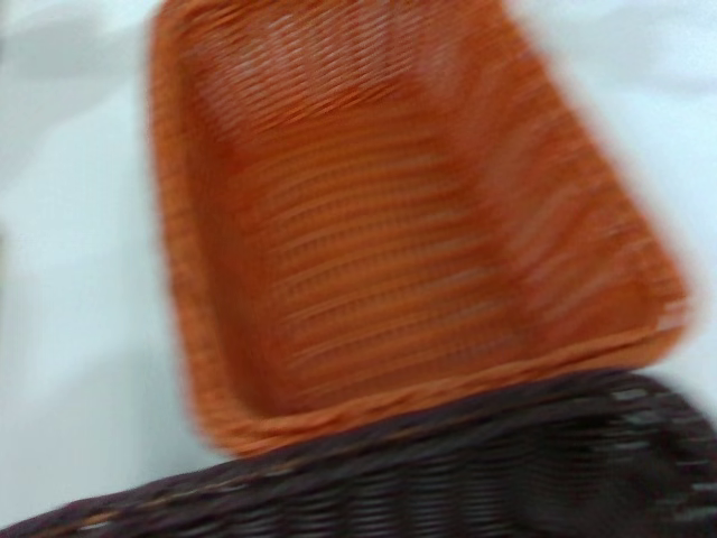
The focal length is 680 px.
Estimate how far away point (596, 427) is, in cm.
23.2
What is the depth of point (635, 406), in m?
0.227
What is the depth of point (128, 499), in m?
0.215
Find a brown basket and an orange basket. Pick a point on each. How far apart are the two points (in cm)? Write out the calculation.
Brown basket: at (601, 454), depth ≈ 23.7 cm
Orange basket: at (404, 234), depth ≈ 38.3 cm
Offset in the image plane ≈ 10.3 cm
Depth offset = 38.3 − 23.7 = 14.6 cm
Distance = √(offset in the image plane² + depth offset²) = √(10.3² + 14.6²) = 17.9 cm
